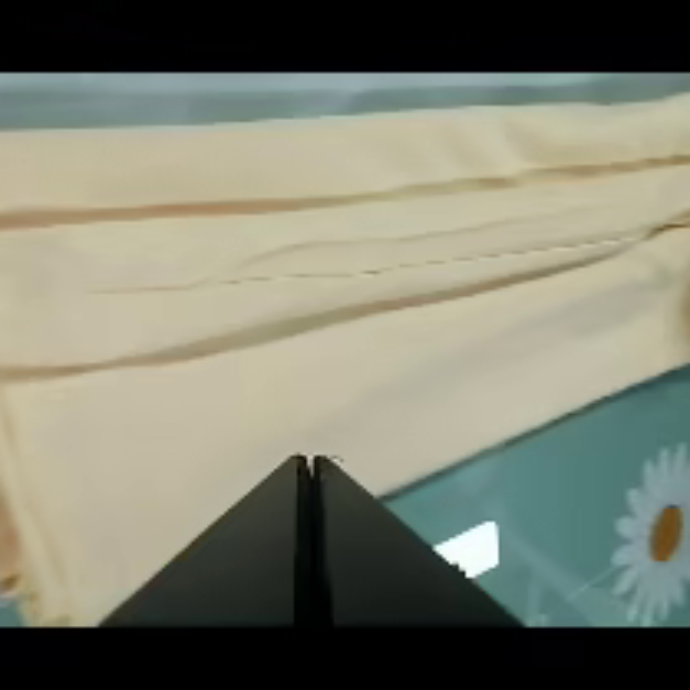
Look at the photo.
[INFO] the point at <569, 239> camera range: 432 mm
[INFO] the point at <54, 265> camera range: 265 mm
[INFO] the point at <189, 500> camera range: 305 mm
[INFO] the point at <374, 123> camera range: 341 mm
